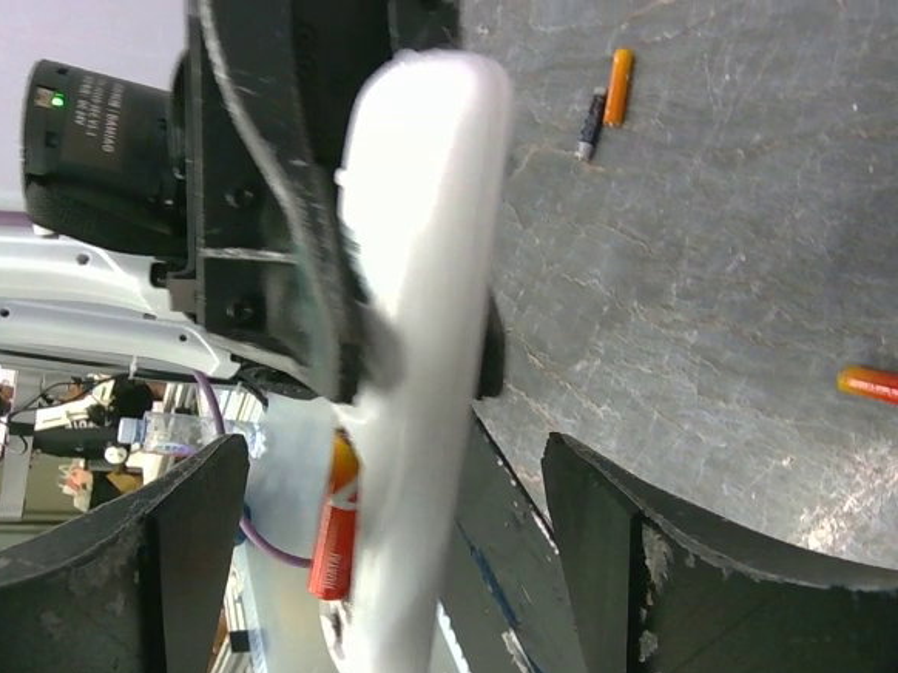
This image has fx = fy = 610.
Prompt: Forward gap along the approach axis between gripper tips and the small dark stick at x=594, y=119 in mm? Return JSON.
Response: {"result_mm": 268}

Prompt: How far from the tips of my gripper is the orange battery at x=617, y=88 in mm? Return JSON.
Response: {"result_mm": 302}

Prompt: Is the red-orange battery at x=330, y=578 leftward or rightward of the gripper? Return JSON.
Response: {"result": "left"}

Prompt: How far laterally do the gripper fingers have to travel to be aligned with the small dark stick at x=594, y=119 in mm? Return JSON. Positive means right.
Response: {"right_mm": 123}

